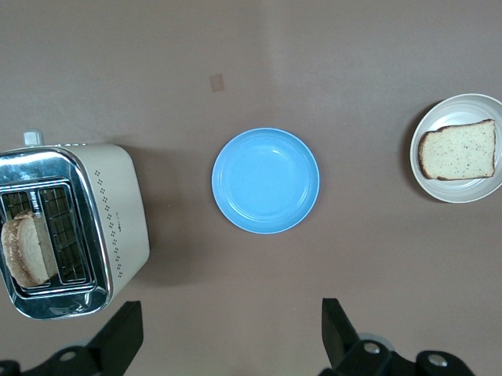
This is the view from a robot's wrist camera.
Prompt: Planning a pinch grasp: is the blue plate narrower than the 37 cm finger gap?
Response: yes

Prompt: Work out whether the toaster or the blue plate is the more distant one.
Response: the blue plate

